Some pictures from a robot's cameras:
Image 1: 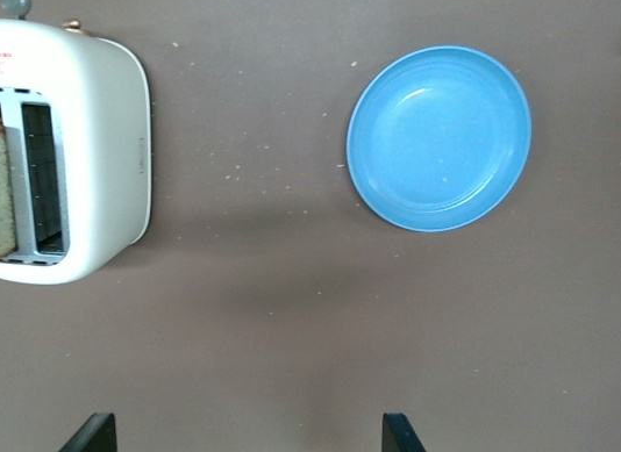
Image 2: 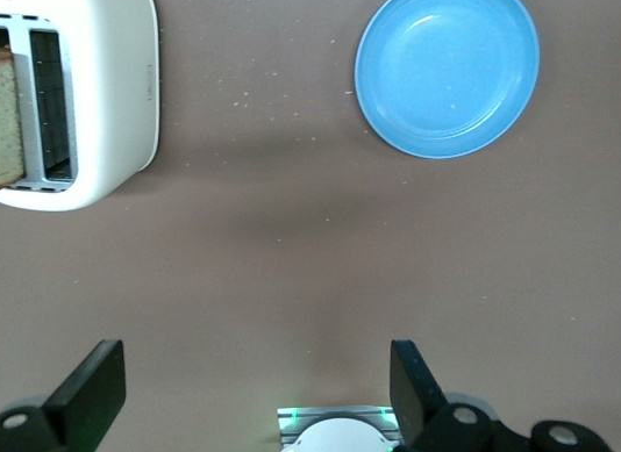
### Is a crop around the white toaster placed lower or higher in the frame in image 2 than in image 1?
higher

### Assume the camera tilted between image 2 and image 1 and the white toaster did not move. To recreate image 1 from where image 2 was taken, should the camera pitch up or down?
up

